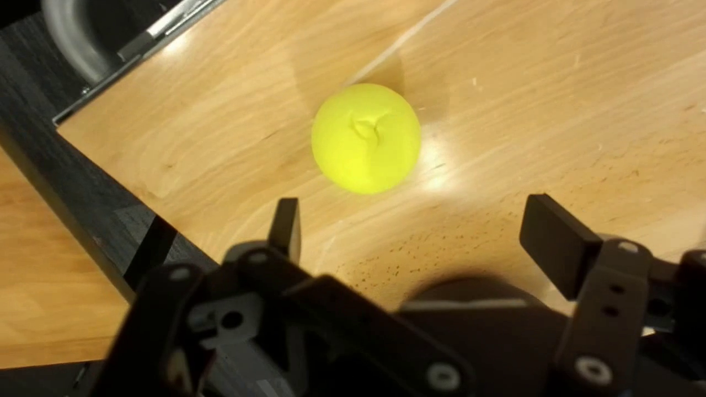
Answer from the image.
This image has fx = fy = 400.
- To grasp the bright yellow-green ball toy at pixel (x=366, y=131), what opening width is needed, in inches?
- 2.2 in.
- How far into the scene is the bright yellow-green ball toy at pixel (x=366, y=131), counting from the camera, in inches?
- 7.7 in.
